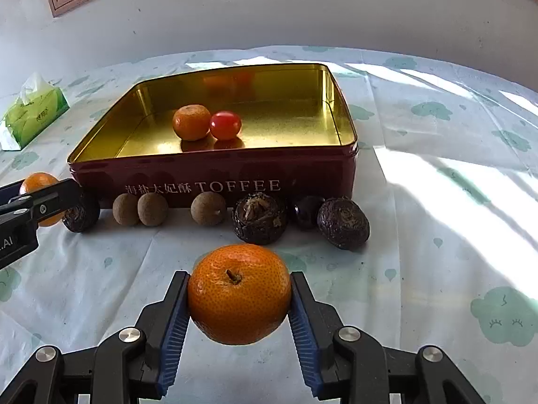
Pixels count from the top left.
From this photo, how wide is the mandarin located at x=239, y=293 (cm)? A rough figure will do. Approx. 4 cm
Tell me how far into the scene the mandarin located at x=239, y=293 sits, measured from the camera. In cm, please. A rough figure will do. Approx. 10 cm
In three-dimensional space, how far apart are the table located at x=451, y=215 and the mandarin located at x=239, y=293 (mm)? Approx. 184 mm
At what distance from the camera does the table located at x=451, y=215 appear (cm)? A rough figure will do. Approx. 18 cm
